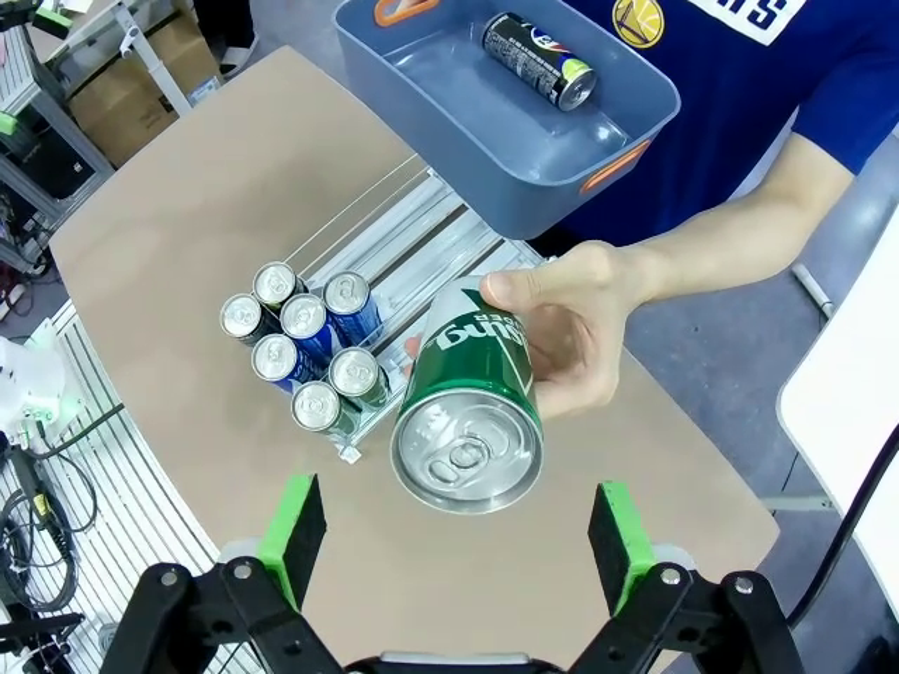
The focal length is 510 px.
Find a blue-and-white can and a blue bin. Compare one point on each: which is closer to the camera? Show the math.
Blue-and-white can: at (306, 323), depth ≈ 52.9 cm
Blue bin: at (526, 160), depth ≈ 43.8 cm
Compare the depths: 43.8 < 52.9
Answer: blue bin
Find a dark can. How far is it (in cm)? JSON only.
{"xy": [513, 41], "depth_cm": 42.2}
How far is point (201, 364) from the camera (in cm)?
66.6
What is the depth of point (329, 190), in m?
0.730
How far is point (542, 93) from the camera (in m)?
0.438
